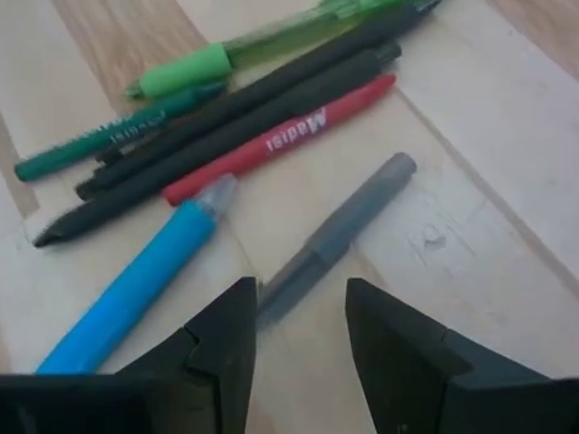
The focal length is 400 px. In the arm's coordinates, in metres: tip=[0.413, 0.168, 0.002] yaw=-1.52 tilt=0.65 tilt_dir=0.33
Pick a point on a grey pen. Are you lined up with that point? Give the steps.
Grey pen: at (337, 238)
Where the gripper would land, going straight down: (310, 295)
Error right in the picture ≈ 0.010 m
Error up in the picture ≈ 0.018 m
Picture right, in the arm's axes = (cos(yaw), sin(yaw)) = (cos(-1.52), sin(-1.52)) = (0.051, -0.999)
Picture up, in the arm's axes = (-sin(yaw), cos(yaw)) = (0.999, 0.051)
Move = error right × picture right + error up × picture up = 0.010 × (0.051, -0.999) + 0.018 × (0.999, 0.051) = (0.018, -0.009) m
New position = tip + move = (0.413, 0.168) + (0.018, -0.009) = (0.431, 0.159) m
Distance to move = √(0.018² + (-0.009)²) = 0.02012 m
Lined up (within 0.02 m)? 0.02012 ≥ 0.02, so no
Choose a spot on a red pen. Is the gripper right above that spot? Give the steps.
Red pen: at (282, 139)
Where the gripper would land, going straight down: (310, 295)
Error right in the picture ≈ -0.007 m
Error up in the picture ≈ 0.052 m
Picture right, in the arm's axes = (cos(yaw), sin(yaw)) = (cos(-1.52), sin(-1.52)) = (0.051, -0.999)
Picture up, in the arm's axes = (-sin(yaw), cos(yaw)) = (0.999, 0.051)
Move = error right × picture right + error up × picture up = -0.007 × (0.051, -0.999) + 0.052 × (0.999, 0.051) = (0.052, 0.010) m
New position = tip + move = (0.413, 0.168) + (0.052, 0.010) = (0.465, 0.178) m
Distance to move = √(0.052² + 0.010²) = 0.053 m
Lined up (within 0.02 m)? 0.053 ≥ 0.02, so no
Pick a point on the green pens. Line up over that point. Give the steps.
Green pens: at (237, 56)
Where the gripper would land, going straight down: (310, 295)
Error right in the picture ≈ -0.024 m
Error up in the picture ≈ 0.089 m
Picture right, in the arm's axes = (cos(yaw), sin(yaw)) = (cos(-1.52), sin(-1.52)) = (0.051, -0.999)
Picture up, in the arm's axes = (-sin(yaw), cos(yaw)) = (0.999, 0.051)
Move = error right × picture right + error up × picture up = -0.024 × (0.051, -0.999) + 0.089 × (0.999, 0.051) = (0.088, 0.029) m
New position = tip + move = (0.413, 0.168) + (0.088, 0.029) = (0.501, 0.197) m
Distance to move = √(0.088² + 0.029²) = 0.093 m
Already lined up (within 0.02 m)? 0.093 ≥ 0.02, so no
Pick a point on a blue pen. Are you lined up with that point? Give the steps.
Blue pen: at (135, 300)
Where the gripper would land, going straight down: (310, 295)
Error right in the picture ≈ -0.053 m
Error up in the picture ≈ -0.001 m
Picture right, in the arm's axes = (cos(yaw), sin(yaw)) = (cos(-1.52), sin(-1.52)) = (0.051, -0.999)
Picture up, in the arm's axes = (-sin(yaw), cos(yaw)) = (0.999, 0.051)
Move = error right × picture right + error up × picture up = -0.053 × (0.051, -0.999) + (-0.001) × (0.999, 0.051) = (-0.004, 0.053) m
New position = tip + move = (0.413, 0.168) + (-0.004, 0.053) = (0.409, 0.221) m
Distance to move = √((-0.004)² + 0.053²) = 0.053 m
Lined up (within 0.02 m)? 0.053 ≥ 0.02, so no
